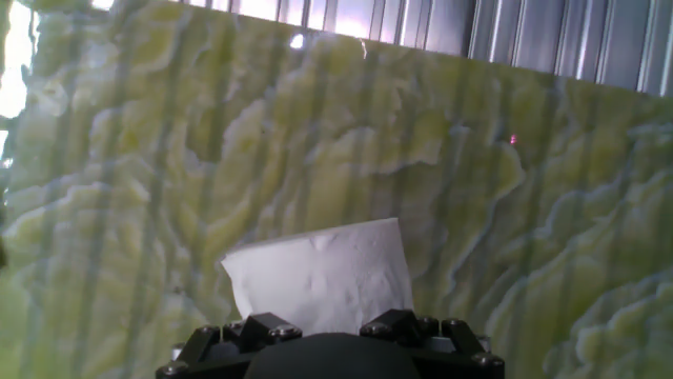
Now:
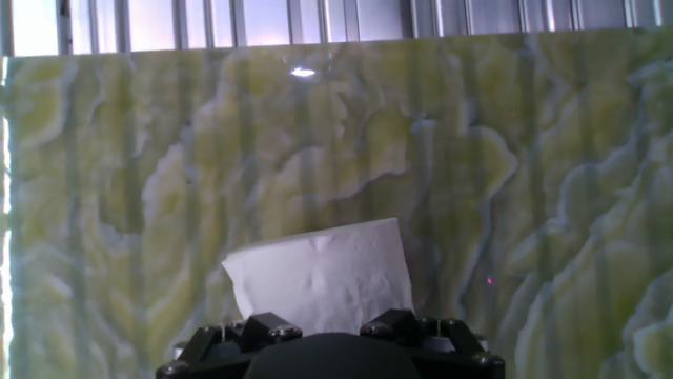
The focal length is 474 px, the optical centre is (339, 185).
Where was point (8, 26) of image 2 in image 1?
out of view
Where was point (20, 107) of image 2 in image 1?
[138, 38]
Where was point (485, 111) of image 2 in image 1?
[510, 130]
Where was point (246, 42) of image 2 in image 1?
[334, 28]
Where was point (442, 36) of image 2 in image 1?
[491, 62]
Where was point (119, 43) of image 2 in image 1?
[229, 4]
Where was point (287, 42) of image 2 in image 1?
[367, 36]
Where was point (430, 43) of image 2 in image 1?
[481, 66]
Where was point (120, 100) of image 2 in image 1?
[222, 52]
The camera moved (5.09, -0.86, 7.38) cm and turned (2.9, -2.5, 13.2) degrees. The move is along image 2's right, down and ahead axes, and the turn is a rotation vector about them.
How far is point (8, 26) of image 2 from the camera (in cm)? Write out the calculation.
In image 1: out of view, so can't triangulate
Depth by eye ≈ 33.1 cm
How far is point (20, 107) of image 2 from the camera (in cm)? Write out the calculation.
In image 1: (138, 38)
Lens distortion: small
Corrected for the turn = (138, 38) rotated by (-2.9, 2.5, -13.2) degrees = (139, 112)
Parallax in x = 139 - 20 = 119 px
Pixels from centre = 139 - 339 = -200 px
Depth = (focal length * move right - pixels from centre * move ahead) / parallax = (474 * 5.09 - (-200) * 7.38) / 119 = (2412.66 - (-1476)) / 119 = 3888.66 / 119 = 32.7 cm
